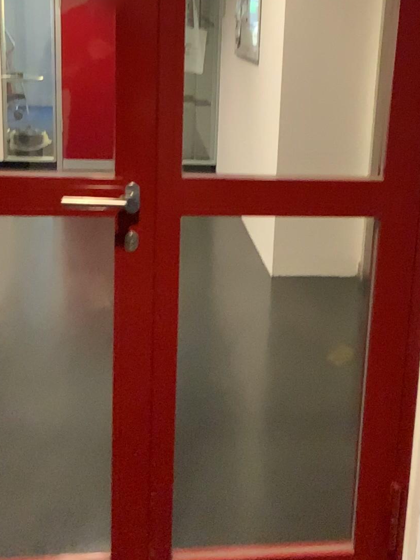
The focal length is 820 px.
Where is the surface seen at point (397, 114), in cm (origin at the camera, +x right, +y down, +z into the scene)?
(44, -39, 186)

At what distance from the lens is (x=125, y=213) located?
6.09 ft

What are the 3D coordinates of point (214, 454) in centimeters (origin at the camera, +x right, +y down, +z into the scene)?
(2, 60, 287)

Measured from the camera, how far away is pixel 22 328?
390 centimetres

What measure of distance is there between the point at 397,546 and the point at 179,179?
114 centimetres

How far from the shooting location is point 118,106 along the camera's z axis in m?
1.78

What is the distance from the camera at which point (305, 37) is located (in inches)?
173

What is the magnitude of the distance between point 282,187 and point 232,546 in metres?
0.97

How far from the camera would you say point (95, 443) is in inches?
116

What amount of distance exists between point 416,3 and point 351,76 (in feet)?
9.01

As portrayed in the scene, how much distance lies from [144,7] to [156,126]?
26 cm

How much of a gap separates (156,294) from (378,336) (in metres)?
0.55

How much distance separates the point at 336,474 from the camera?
2726 millimetres

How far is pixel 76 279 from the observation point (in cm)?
455

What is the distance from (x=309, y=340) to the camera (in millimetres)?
3839

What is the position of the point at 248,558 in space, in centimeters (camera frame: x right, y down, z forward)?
(10, 72, 218)

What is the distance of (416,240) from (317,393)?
149cm

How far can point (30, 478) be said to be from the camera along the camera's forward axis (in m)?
2.70
